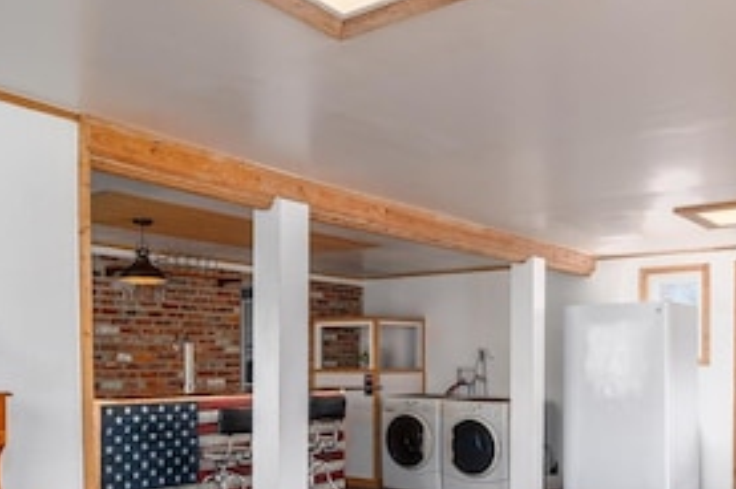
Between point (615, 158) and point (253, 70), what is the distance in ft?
5.96

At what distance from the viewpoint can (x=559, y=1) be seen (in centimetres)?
214

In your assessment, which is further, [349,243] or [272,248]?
[349,243]

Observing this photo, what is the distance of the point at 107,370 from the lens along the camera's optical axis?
632 cm

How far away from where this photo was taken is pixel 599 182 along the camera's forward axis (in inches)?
164

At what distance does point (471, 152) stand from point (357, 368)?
484 cm

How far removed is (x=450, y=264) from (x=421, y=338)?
0.90 m

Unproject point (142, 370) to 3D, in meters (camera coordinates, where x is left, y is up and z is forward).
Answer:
(1.84, -1.06, 6.56)

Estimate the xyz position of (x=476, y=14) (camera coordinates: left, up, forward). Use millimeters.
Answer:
(-296, 598, 2227)

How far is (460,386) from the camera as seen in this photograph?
300 inches

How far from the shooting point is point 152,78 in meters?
2.77

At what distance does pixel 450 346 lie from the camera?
312 inches

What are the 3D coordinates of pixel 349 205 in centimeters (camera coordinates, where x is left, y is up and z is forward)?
(9, 19, 439)

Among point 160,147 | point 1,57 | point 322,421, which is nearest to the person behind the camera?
point 1,57

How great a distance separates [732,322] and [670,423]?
1.13 metres

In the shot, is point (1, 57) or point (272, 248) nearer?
point (1, 57)

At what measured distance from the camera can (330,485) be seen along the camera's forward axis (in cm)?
574

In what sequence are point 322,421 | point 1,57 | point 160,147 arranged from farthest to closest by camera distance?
point 322,421 > point 160,147 > point 1,57

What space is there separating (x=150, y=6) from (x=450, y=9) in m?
0.78

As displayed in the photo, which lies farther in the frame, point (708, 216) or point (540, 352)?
point (540, 352)

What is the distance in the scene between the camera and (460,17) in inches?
88.4

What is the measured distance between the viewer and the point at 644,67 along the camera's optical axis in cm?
258

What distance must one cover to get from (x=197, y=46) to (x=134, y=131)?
976mm
